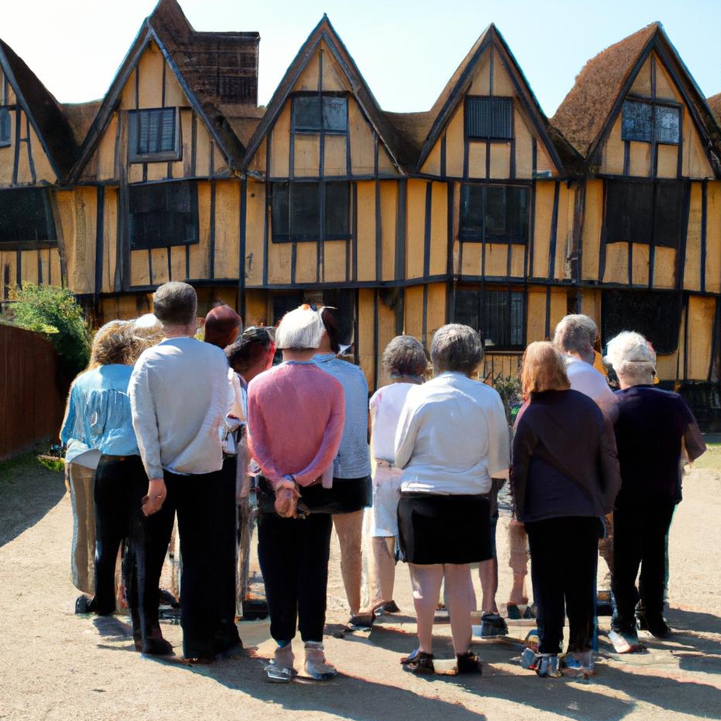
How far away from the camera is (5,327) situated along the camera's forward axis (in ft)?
48.8

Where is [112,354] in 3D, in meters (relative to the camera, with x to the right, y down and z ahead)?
(-1.50, -0.04, 6.30)

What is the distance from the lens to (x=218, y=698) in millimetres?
4757

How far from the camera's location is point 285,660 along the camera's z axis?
5176 millimetres

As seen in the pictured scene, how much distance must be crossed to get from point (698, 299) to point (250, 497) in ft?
66.6

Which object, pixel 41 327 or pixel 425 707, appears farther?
pixel 41 327

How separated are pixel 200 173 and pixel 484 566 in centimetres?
1860

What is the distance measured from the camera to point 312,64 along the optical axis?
2327 cm

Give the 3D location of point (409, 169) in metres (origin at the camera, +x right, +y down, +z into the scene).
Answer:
(1.09, -4.22, 23.04)

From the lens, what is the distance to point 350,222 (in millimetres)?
23359

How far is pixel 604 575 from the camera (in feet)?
26.3

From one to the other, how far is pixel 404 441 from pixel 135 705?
1.81 meters

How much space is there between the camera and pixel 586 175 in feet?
77.2

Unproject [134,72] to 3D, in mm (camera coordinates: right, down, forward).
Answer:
(-5189, -6598, 23855)

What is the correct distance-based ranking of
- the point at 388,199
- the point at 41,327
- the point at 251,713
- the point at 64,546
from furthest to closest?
the point at 388,199
the point at 41,327
the point at 64,546
the point at 251,713

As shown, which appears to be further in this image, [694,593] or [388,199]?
[388,199]

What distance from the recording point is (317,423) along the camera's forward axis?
5.33m

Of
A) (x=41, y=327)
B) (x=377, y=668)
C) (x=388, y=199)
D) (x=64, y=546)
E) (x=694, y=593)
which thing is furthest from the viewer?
(x=388, y=199)

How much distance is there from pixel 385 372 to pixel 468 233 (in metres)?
16.9

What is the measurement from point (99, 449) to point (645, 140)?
20.4 meters

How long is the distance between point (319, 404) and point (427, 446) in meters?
0.59

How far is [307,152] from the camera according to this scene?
76.5 ft

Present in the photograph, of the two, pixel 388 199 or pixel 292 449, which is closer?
pixel 292 449
